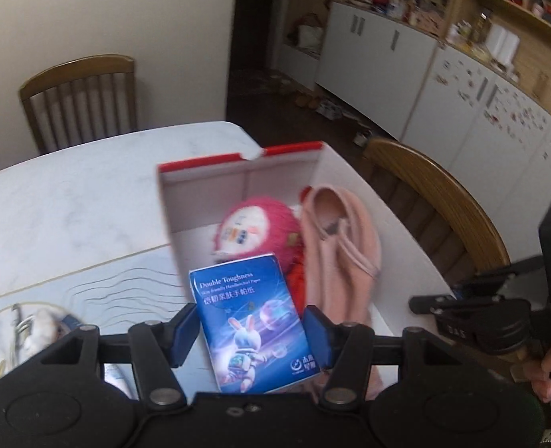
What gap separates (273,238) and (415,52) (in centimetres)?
187.8

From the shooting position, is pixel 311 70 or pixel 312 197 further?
pixel 311 70

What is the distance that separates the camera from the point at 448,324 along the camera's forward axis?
188 millimetres

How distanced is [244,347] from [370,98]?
221.6cm

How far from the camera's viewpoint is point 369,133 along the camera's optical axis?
2114mm

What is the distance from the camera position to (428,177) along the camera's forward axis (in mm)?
565

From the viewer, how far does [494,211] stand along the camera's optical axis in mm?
1377

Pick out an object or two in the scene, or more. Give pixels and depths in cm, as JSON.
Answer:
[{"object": "white marble table", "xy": [40, 205], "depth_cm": 35.5}]

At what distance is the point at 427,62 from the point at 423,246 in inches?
58.11

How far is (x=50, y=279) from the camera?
28.3cm

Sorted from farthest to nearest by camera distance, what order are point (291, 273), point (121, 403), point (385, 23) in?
point (385, 23), point (291, 273), point (121, 403)

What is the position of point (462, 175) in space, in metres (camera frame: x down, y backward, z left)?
(-0.301, -1.522, -1.131)

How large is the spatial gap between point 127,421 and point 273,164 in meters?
0.325

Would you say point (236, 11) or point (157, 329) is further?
point (236, 11)

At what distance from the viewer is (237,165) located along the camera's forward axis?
325 millimetres

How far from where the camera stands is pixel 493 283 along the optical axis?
0.668 ft

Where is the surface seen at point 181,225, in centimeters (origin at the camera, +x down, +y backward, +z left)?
(0.1, -35.7, 11.6)

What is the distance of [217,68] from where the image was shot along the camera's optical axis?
1157 mm
